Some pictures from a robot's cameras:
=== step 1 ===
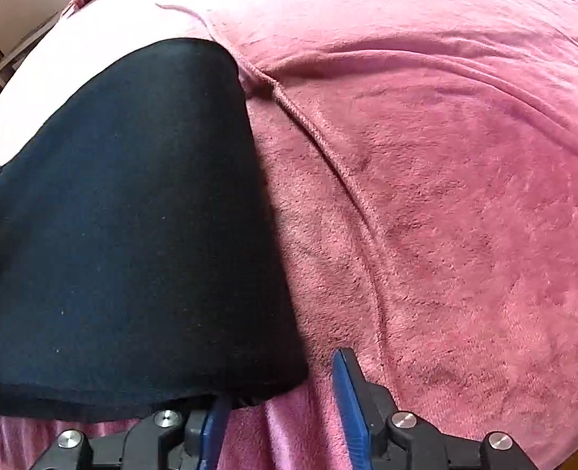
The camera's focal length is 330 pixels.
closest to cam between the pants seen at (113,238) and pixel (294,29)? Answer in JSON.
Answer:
{"answer": "pants seen at (113,238)"}
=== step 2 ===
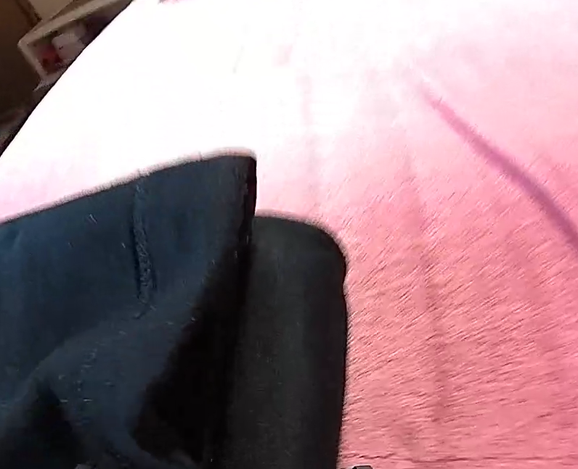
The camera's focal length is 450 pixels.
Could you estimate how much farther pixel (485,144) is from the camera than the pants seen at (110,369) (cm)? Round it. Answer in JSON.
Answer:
{"answer_cm": 15}
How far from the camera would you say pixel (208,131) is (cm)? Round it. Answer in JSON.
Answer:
{"answer_cm": 33}
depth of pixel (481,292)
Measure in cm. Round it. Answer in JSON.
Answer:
{"answer_cm": 18}
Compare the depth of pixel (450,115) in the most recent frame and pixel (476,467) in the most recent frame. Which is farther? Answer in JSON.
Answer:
{"answer": "pixel (450,115) in the most recent frame"}
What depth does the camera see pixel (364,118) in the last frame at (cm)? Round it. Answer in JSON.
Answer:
{"answer_cm": 29}
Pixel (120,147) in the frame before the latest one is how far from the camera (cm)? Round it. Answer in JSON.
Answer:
{"answer_cm": 11}
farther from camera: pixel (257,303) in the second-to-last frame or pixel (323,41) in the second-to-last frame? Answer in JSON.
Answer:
{"answer": "pixel (323,41) in the second-to-last frame"}
